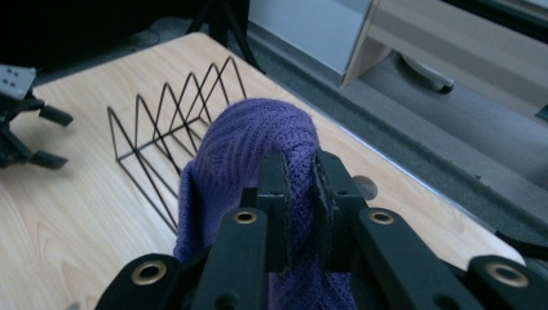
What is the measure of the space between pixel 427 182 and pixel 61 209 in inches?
51.64

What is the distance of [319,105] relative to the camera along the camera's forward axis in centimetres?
150.0

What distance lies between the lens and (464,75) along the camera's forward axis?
1.183 m

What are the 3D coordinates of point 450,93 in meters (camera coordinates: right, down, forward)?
(1.070, -0.370, 1.687)

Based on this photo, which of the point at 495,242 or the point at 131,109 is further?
the point at 131,109

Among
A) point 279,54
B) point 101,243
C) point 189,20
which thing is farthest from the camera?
point 189,20

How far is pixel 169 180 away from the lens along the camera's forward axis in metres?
0.431

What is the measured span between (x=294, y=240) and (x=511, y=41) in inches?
53.22

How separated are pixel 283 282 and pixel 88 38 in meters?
1.783

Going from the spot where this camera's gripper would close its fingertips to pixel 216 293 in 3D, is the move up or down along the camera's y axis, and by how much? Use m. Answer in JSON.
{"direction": "down", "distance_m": 0.017}

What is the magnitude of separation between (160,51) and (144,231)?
17.19 inches

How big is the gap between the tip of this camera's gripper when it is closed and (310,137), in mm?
19

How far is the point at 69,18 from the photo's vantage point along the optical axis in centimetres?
132.2

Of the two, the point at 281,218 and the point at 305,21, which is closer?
the point at 281,218

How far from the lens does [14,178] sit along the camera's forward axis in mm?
403

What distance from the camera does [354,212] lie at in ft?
0.248

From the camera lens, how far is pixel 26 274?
1.081 feet

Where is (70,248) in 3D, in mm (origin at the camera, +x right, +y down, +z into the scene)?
(-257, 119, 352)

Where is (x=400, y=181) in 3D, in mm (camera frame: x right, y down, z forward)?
(217, 46, 481)

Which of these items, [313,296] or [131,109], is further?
[131,109]

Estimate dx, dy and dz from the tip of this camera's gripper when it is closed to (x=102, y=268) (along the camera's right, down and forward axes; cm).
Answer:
(-21.8, 13.3, 23.0)

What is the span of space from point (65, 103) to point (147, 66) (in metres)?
0.172

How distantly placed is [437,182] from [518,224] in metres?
0.350

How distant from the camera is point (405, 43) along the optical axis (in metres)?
1.277

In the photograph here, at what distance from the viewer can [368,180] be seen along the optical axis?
18.73 inches

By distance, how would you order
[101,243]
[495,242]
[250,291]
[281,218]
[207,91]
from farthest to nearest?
[207,91] > [495,242] > [101,243] > [281,218] > [250,291]

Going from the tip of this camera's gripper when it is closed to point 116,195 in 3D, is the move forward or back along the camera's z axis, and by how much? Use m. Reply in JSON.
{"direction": "forward", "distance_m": 0.293}
